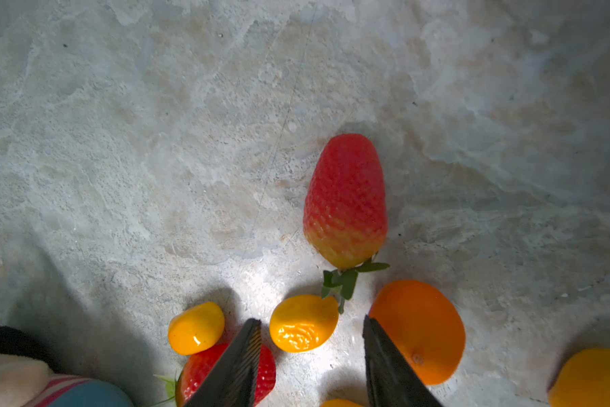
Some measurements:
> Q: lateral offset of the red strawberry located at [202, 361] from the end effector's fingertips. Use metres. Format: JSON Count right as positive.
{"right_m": -0.060}
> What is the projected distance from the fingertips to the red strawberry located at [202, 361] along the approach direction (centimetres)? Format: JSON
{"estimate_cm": 1.6}
